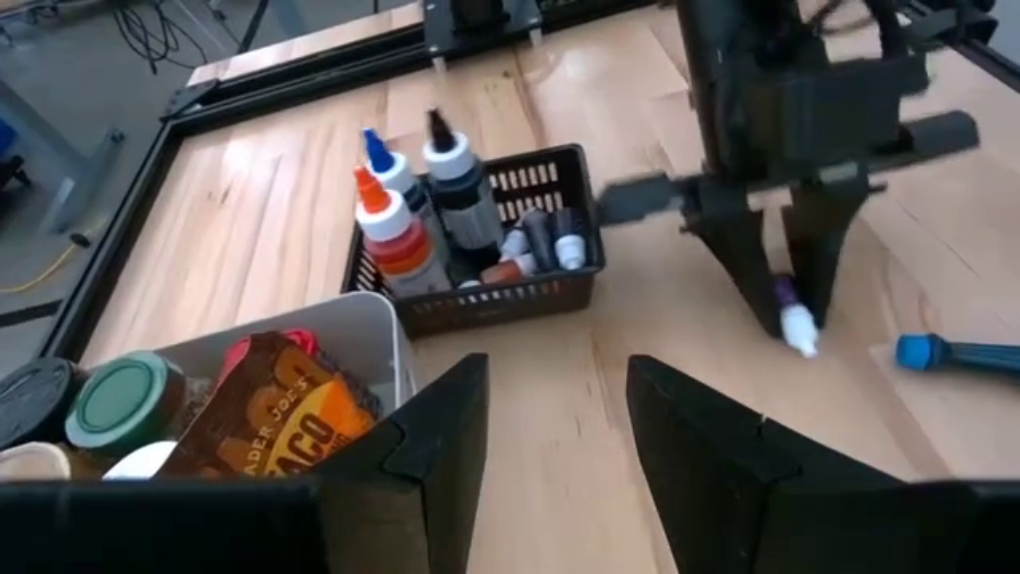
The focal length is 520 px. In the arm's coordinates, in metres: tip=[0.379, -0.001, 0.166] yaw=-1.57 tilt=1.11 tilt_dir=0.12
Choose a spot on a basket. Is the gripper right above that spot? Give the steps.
Basket: pixel (539, 177)
Going straight down, the gripper lands: below the picture
Offset right in the picture ≈ -0.020 m
Offset up in the picture ≈ 0.234 m
Picture right, in the arm's axes = (cos(yaw), sin(yaw)) = (cos(-1.57), sin(-1.57)) = (0.001, -1.000)
Picture up, in the arm's axes = (-sin(yaw), cos(yaw)) = (1.000, 0.001)
Move = offset right · picture right + offset up · picture up = -0.020 · (0.001, -1.000) + 0.234 · (1.000, 0.001) = (0.234, 0.020) m
New position = tip + move = (0.379, -0.001) + (0.234, 0.020) = (0.613, 0.019) m
Distance to move = √(0.234² + 0.020²) = 0.235 m
Lined up (within 0.02 m)? 0.235 ≥ 0.02, so no
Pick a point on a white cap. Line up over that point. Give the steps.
White cap: pixel (451, 165)
Going straight down, the gripper lands: below the picture
Offset right in the picture ≈ -0.063 m
Offset up in the picture ≈ 0.194 m
Picture right, in the arm's axes = (cos(yaw), sin(yaw)) = (cos(-1.57), sin(-1.57)) = (0.001, -1.000)
Picture up, in the arm's axes = (-sin(yaw), cos(yaw)) = (1.000, 0.001)
Move = offset right · picture right + offset up · picture up = -0.063 · (0.001, -1.000) + 0.194 · (1.000, 0.001) = (0.194, 0.063) m
New position = tip + move = (0.379, -0.001) + (0.194, 0.063) = (0.573, 0.062) m
Distance to move = √(0.194² + 0.063²) = 0.204 m
Lined up to begin with (within 0.02 m)? 0.204 ≥ 0.02, so no
